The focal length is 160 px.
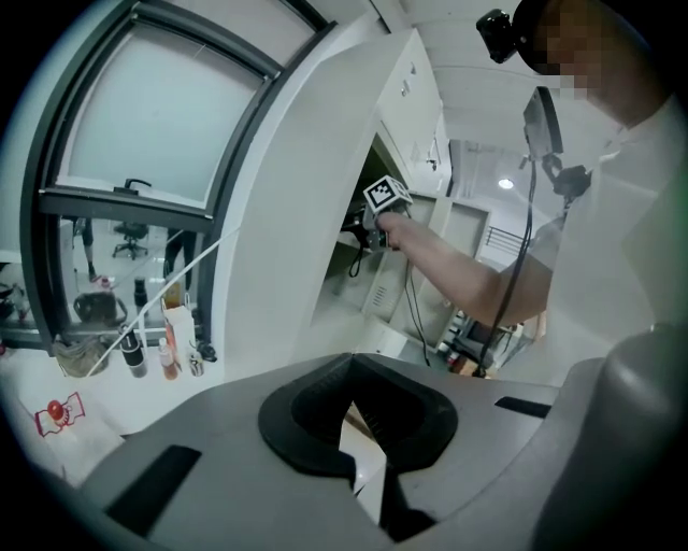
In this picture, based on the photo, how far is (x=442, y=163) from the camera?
2.101 ft

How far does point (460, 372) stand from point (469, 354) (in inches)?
7.87

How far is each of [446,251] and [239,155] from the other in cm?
87.2

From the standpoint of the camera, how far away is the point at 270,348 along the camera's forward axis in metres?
0.35

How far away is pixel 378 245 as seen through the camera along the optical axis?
0.37 m

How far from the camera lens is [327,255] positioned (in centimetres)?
28.7

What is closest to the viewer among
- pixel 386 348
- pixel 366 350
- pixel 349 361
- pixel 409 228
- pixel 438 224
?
pixel 349 361

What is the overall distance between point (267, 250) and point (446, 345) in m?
2.19

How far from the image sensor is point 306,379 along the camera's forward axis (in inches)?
2.82

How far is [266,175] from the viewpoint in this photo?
0.41 metres

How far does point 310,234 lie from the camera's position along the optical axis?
0.28 metres

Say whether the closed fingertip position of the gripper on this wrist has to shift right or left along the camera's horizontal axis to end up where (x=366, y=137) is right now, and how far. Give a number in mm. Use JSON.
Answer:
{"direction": "right", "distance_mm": 27}

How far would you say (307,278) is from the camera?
0.923 feet

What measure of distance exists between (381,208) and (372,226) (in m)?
0.04

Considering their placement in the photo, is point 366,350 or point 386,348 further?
point 386,348

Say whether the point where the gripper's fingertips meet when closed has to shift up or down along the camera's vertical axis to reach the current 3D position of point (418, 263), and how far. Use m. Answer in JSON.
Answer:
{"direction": "up", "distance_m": 0.079}

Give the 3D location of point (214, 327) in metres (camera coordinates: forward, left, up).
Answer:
(0.687, 0.688, -0.273)

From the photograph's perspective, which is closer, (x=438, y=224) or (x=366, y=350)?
(x=438, y=224)

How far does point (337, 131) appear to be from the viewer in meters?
0.26

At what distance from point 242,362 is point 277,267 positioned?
15.52 inches

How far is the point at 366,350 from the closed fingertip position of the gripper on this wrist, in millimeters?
678

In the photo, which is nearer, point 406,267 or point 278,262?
point 278,262

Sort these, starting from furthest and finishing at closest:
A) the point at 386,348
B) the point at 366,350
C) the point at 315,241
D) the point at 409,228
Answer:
the point at 386,348 → the point at 366,350 → the point at 409,228 → the point at 315,241

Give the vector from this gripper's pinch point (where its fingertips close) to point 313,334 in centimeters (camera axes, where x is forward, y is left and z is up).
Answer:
(23.4, 8.2, -7.7)

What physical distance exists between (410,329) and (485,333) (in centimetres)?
169.6

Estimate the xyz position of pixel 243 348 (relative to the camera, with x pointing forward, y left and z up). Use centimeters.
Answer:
(44.9, 33.4, -23.6)

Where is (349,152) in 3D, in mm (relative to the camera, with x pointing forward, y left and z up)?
(243, -6, 214)
